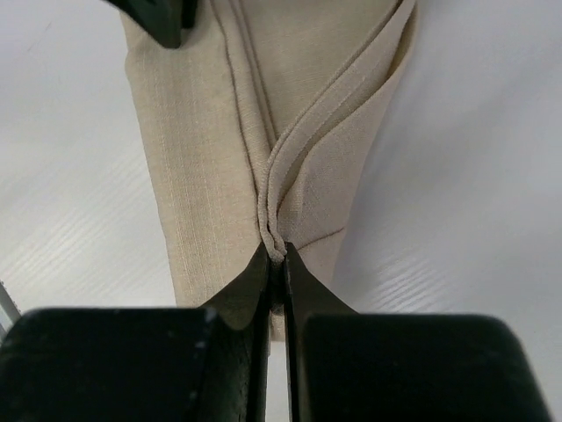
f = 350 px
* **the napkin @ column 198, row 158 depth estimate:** 8 inches.
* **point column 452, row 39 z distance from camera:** 7 inches.
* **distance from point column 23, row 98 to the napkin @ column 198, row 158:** 5 inches.
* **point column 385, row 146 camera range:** 7 inches.
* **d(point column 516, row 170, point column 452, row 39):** 3 inches.
